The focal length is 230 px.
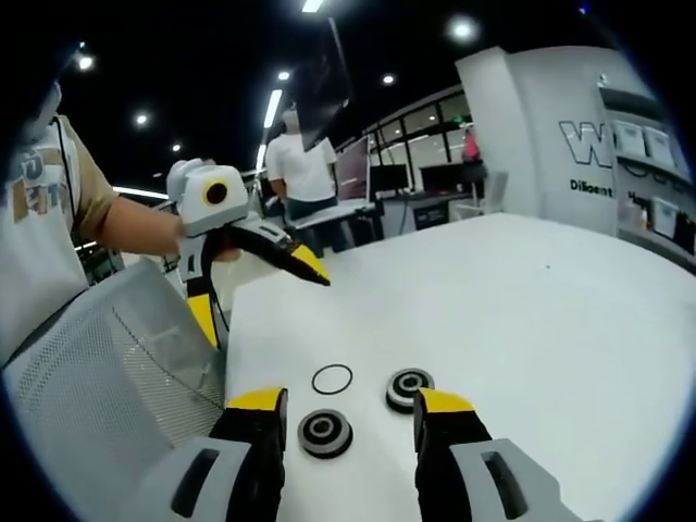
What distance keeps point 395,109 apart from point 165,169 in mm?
4140

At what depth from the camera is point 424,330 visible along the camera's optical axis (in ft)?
0.900

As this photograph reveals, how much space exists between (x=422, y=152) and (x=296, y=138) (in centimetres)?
302.7

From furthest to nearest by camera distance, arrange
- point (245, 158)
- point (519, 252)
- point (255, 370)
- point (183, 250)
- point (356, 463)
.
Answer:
point (245, 158), point (519, 252), point (255, 370), point (183, 250), point (356, 463)

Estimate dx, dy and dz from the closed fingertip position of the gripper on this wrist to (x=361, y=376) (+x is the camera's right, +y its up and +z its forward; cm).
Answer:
(0.7, -4.2, 9.6)

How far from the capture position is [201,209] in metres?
0.186

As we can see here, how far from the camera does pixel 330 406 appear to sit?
19.1cm

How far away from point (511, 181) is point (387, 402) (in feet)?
7.285

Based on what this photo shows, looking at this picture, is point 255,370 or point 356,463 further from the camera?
point 255,370

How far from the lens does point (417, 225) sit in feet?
6.715

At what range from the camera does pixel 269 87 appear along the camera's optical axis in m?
2.078

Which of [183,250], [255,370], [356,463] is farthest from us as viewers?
[255,370]

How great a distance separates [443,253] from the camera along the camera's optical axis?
0.516m

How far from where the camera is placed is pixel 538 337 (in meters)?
0.201

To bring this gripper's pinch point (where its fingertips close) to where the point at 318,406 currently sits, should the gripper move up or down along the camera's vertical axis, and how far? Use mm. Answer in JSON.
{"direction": "down", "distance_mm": 62}

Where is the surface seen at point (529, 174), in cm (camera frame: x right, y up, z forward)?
(156.1, 88.9, 141.3)

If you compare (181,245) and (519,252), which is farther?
(519,252)

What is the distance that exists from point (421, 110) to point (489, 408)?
160.64 inches

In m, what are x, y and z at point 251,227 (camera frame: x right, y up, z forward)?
(-0.108, 0.053, 0.231)

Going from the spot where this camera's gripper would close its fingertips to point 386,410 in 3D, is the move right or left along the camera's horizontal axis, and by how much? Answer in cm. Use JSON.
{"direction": "right", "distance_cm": 2.8}

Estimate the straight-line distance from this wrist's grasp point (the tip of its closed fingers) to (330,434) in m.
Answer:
0.063

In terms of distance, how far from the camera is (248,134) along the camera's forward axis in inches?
123.94

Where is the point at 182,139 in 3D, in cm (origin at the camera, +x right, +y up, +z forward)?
(-272.9, 220.9, 247.3)

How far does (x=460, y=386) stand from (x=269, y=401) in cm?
17.4

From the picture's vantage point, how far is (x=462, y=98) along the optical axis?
87.09 inches

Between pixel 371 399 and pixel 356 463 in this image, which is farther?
pixel 371 399

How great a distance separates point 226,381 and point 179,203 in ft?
0.701
